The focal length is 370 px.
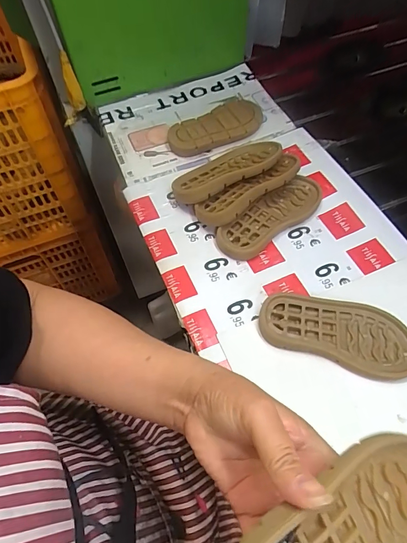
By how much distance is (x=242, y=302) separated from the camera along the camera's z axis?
1.237ft

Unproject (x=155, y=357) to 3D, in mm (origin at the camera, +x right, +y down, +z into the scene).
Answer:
(-36, 65, 280)

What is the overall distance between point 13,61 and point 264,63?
96.7 cm

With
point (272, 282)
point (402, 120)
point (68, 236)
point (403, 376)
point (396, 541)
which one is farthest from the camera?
point (68, 236)

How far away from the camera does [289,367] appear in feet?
1.12

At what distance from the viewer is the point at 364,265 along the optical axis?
1.312ft

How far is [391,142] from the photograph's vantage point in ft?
1.87

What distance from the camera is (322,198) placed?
44.0 centimetres

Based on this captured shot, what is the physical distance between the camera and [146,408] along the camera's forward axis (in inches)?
10.73

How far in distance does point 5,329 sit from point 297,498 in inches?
8.30

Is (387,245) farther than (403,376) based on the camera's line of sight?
Yes

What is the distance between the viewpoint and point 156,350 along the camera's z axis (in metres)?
0.29

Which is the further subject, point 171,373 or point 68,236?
point 68,236

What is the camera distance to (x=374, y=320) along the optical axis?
0.36m

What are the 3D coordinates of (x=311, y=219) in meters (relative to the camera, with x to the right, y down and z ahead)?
(0.126, -0.061, 0.431)

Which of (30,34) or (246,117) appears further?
(30,34)

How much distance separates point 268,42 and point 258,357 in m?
0.53

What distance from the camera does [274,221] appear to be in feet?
1.41

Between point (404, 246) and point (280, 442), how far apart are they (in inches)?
11.66

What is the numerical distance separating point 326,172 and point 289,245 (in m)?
0.12

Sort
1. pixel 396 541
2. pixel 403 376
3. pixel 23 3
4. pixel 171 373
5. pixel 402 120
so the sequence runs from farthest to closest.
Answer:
pixel 402 120 > pixel 23 3 > pixel 403 376 > pixel 171 373 > pixel 396 541

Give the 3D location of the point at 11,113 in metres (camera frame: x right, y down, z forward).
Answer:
(-0.339, -0.279, 0.653)

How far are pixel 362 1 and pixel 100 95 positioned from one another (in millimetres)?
473
